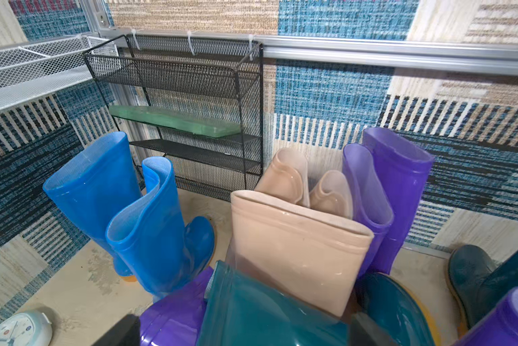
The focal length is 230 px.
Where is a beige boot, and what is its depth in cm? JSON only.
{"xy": [301, 248], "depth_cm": 25.6}
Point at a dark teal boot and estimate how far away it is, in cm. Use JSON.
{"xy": [474, 276], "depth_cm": 43.2}
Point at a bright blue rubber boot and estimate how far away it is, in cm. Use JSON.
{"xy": [164, 249], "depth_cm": 36.1}
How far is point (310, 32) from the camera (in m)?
0.41
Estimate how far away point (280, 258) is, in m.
0.27
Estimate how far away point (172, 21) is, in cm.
48.2
